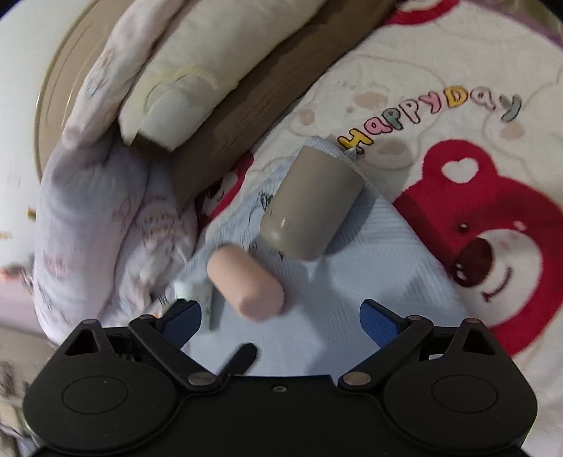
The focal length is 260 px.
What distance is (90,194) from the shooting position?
1.151 ft

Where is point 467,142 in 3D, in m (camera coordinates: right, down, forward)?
(0.209, -0.115, 0.222)

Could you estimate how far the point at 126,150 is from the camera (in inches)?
18.54

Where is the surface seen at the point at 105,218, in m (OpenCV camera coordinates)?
(-0.309, -0.046, 0.383)

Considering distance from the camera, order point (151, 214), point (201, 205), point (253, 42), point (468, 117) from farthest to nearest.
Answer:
point (201, 205) > point (151, 214) > point (253, 42) > point (468, 117)

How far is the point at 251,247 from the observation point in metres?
0.381

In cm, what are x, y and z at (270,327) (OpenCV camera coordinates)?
(-1.4, 10.5, 32.1)

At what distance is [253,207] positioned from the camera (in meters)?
0.396

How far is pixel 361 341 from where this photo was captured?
0.236 meters

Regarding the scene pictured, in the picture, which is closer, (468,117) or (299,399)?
(299,399)

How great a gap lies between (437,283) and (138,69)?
502 millimetres

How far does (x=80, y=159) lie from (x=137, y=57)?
8.12 inches

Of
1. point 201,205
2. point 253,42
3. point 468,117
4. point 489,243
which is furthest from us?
point 201,205

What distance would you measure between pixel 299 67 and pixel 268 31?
0.084m

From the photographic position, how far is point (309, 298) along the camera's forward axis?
0.959 feet

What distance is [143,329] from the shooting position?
0.080 m

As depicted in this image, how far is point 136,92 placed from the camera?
326mm

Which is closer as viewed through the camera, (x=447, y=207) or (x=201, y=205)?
(x=447, y=207)

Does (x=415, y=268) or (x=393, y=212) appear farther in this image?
(x=393, y=212)

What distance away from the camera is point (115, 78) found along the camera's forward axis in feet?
0.963

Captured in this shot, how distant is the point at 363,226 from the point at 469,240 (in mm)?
115

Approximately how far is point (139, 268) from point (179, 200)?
0.520ft
